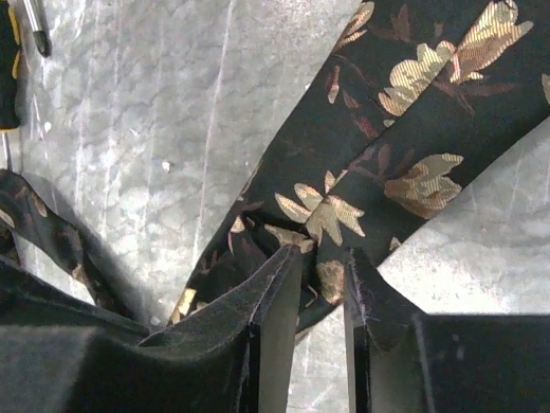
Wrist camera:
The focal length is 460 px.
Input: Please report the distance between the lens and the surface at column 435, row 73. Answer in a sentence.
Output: From the viewpoint of this photo, the surface at column 435, row 73 is 14.8cm away.
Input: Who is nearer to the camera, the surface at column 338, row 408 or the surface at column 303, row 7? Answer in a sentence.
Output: Between the surface at column 338, row 408 and the surface at column 303, row 7, the lens is nearest to the surface at column 303, row 7.
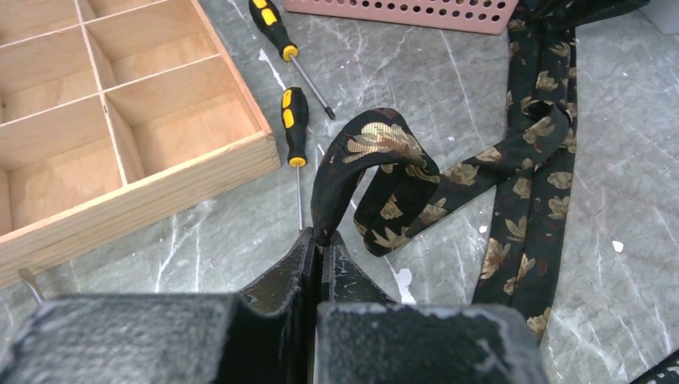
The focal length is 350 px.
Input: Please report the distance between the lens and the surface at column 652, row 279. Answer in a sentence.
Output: From the viewpoint of this photo, the surface at column 652, row 279 is 26.1cm away.
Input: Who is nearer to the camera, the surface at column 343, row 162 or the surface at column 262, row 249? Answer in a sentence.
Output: Between the surface at column 343, row 162 and the surface at column 262, row 249, the lens is nearest to the surface at column 343, row 162.
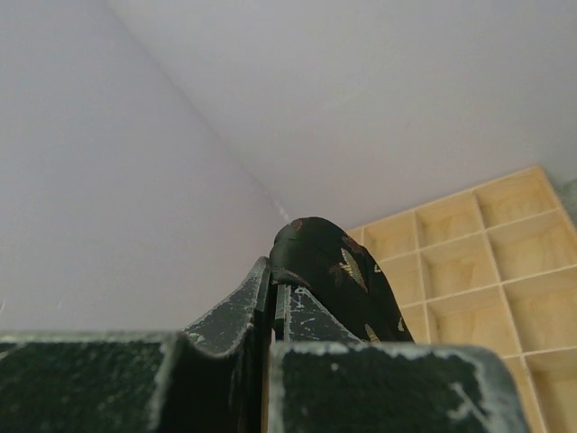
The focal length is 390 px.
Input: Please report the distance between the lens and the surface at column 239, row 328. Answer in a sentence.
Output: From the viewpoint of this photo, the surface at column 239, row 328 is 8.0cm away.
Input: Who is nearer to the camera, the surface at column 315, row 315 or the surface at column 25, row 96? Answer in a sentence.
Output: Between the surface at column 315, row 315 and the surface at column 25, row 96, the lens is nearest to the surface at column 315, row 315.
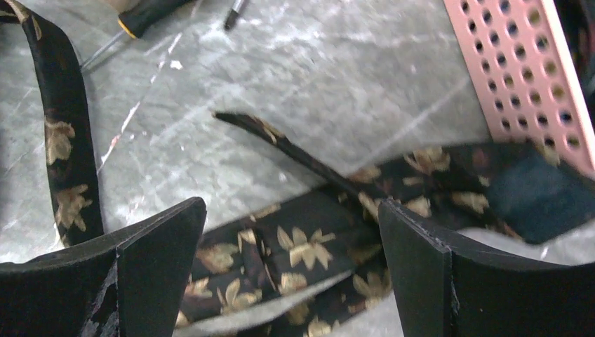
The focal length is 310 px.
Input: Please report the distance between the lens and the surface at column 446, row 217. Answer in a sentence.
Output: From the viewpoint of this photo, the surface at column 446, row 217 is 23.3cm away.
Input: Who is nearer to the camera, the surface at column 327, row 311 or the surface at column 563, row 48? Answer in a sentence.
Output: Between the surface at column 327, row 311 and the surface at column 563, row 48, the lens is nearest to the surface at column 563, row 48.
